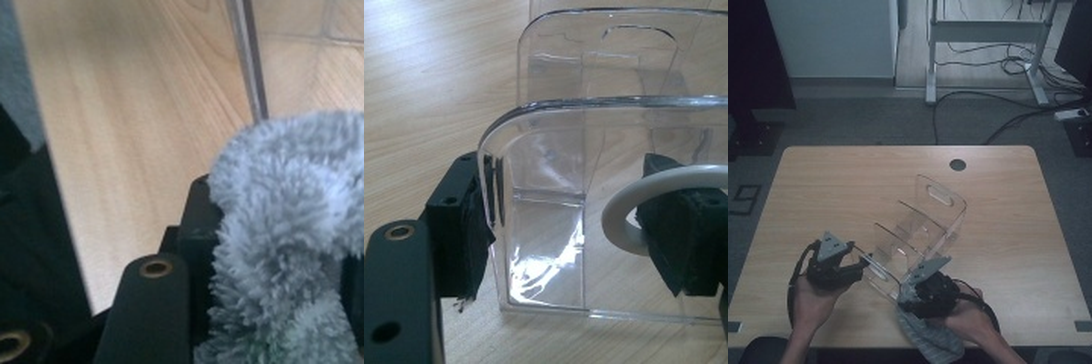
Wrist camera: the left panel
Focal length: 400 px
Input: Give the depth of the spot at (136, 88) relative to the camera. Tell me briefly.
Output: Close to 0.203 m.
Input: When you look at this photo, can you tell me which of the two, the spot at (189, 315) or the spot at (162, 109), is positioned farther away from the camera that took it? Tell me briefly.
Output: My answer is the spot at (162, 109).
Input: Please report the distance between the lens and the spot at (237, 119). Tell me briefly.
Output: Maybe 0.181 m.
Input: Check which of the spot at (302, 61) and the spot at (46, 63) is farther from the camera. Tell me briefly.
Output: The spot at (46, 63) is farther.
